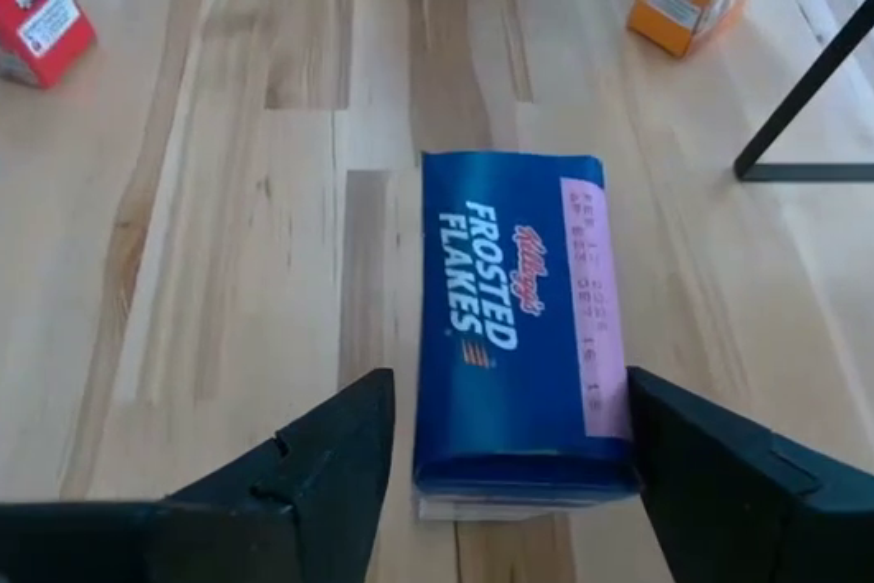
Can you tell me which way the gripper should slide sideways to avoid the red box at [15, 40]? Answer: Right.
From the blue box at [524, 453], is the red box at [15, 40] down or up in the frame? Answer: Up.
Where the red box at [15, 40] is the reference, is the blue box at [524, 453] right or left of it in the photo? Answer: Right.
Compared with the red box at [15, 40], is the blue box at [524, 453] farther from the camera or closer to it? Answer: Closer.
